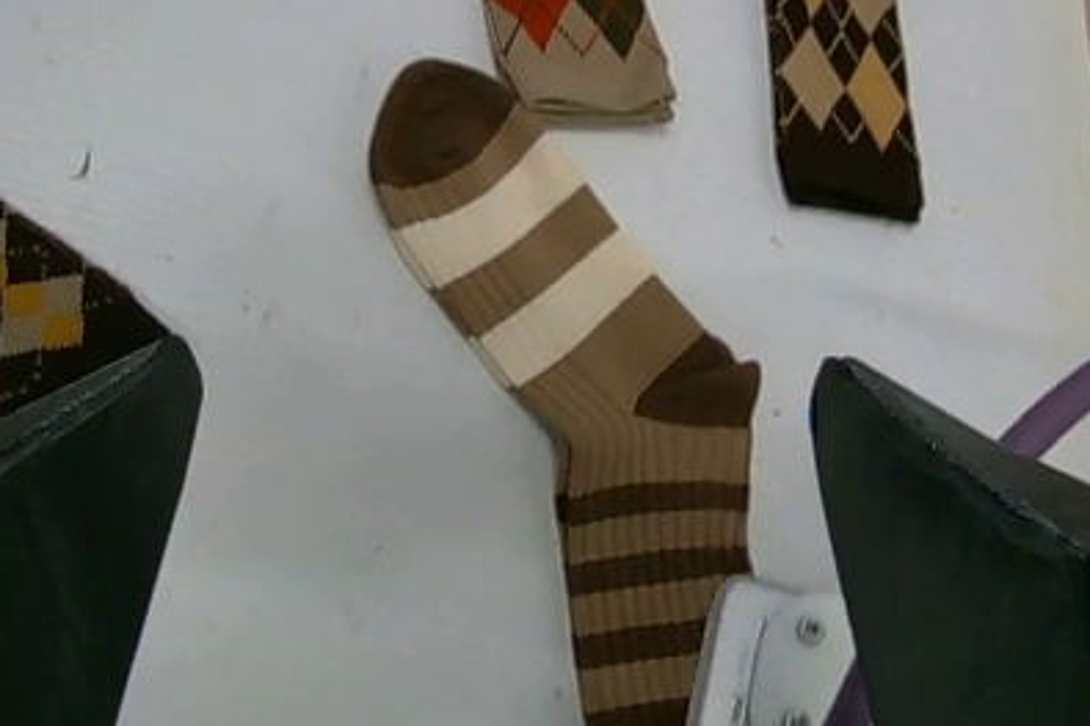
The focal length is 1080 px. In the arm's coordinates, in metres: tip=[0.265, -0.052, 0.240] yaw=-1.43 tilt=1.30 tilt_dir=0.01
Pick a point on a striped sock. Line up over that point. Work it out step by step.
Striped sock: at (514, 247)
Spot straight below the gripper: (238, 550)
Error right in the image ≈ 0.088 m
Error up in the image ≈ 0.116 m
Image right, in the arm's axes = (cos(yaw), sin(yaw)) = (cos(-1.43), sin(-1.43)) = (0.140, -0.990)
Image up, in the arm's axes = (-sin(yaw), cos(yaw)) = (0.990, 0.140)
Move = error right × image right + error up × image up = 0.088 × (0.140, -0.990) + 0.116 × (0.990, 0.140) = (0.127, -0.071) m
New position = tip + move = (0.265, -0.052) + (0.127, -0.071) = (0.392, -0.123) m
Length of the move = √(0.127² + (-0.071)²) = 0.145 m
Lined up before moving (within 0.02 m)? 0.145 ≥ 0.02, so no
